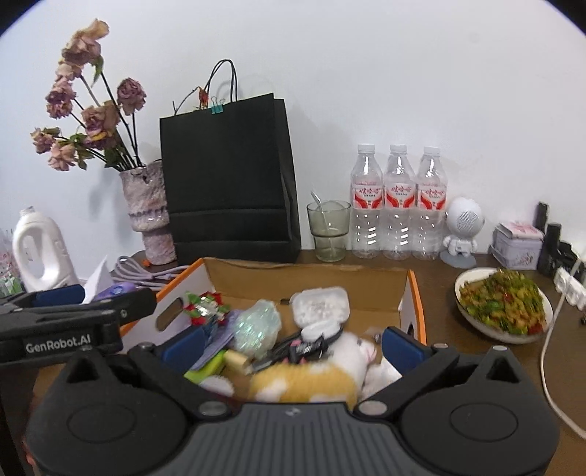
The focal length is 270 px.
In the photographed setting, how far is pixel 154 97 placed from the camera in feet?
1.66

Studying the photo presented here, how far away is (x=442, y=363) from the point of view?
0.242 ft

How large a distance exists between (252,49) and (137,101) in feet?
0.82

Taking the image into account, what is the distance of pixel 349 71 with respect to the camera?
41.6 centimetres

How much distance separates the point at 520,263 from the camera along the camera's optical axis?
0.42 meters

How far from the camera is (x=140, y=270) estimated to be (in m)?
0.55

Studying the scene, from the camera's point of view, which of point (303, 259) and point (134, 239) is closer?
point (303, 259)

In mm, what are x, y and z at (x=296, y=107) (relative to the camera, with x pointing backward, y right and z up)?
(-474, 4, 307)

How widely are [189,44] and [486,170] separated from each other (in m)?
0.70

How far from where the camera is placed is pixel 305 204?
0.57 meters

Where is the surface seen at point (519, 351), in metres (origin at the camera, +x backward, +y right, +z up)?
(-0.257, 0.300, -0.118)

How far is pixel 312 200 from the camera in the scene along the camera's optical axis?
1.839 ft

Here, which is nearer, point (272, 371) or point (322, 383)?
point (322, 383)

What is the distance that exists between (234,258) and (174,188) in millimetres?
184

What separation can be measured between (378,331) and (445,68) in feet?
1.63

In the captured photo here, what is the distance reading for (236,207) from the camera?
1.563ft

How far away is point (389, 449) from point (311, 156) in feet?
1.76

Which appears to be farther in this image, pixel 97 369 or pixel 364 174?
pixel 364 174

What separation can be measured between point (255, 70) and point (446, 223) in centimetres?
49.2

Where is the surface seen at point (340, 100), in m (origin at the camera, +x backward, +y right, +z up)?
(-0.450, 0.087, 0.312)

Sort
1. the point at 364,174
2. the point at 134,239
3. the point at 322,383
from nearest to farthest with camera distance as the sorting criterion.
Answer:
the point at 322,383, the point at 364,174, the point at 134,239

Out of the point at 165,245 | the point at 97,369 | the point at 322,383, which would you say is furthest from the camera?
the point at 165,245

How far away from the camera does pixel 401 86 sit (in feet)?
1.33
